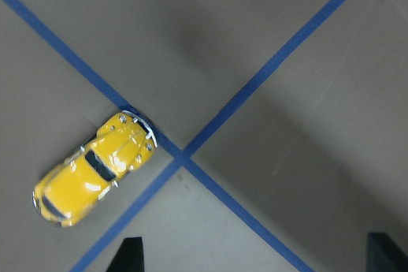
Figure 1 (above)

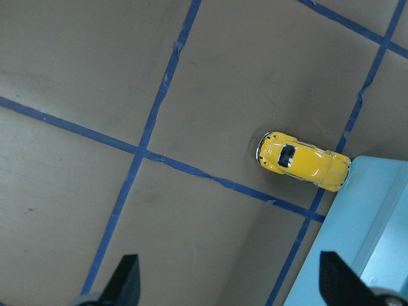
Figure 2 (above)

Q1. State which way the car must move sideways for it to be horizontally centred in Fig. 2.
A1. left

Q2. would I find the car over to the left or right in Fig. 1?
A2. left

